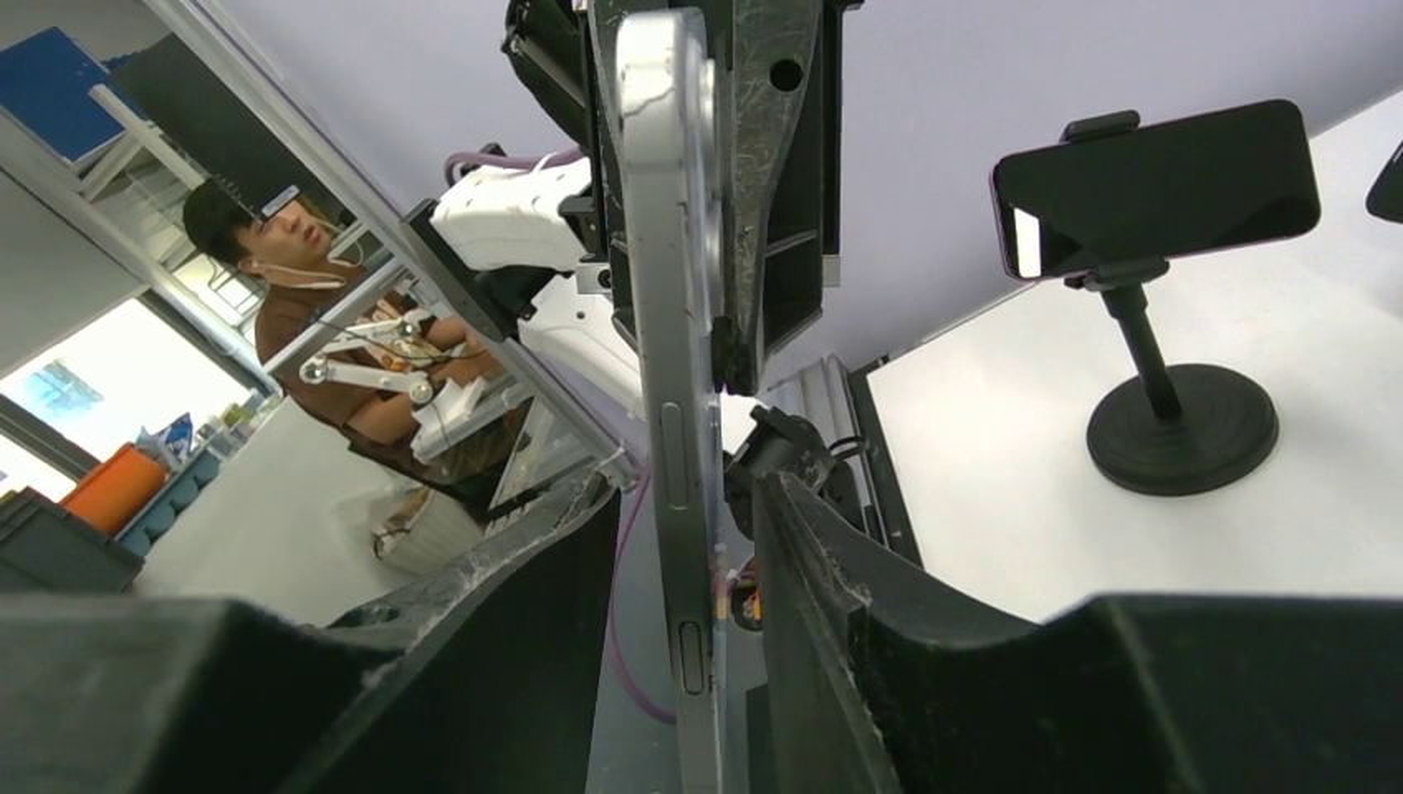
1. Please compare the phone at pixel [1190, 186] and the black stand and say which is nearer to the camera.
phone
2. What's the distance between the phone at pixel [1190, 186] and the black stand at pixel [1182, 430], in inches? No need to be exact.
7
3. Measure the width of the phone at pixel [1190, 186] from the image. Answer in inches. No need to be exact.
3
